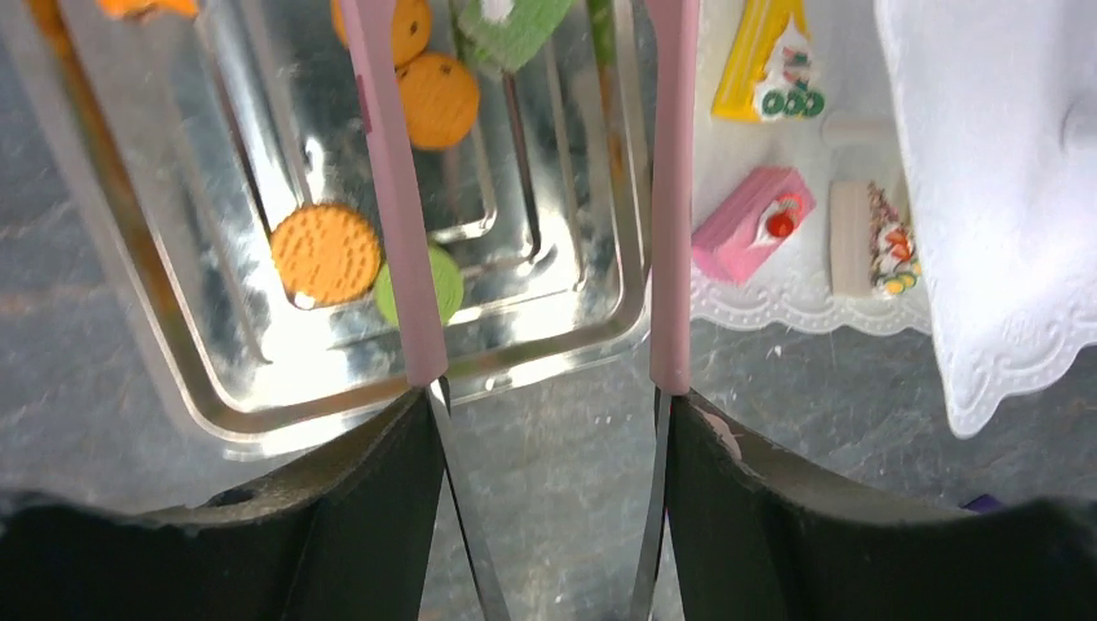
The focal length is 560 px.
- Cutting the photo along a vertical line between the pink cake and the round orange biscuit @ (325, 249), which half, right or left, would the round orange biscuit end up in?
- Left
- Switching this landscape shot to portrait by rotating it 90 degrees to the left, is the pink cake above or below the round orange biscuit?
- Above
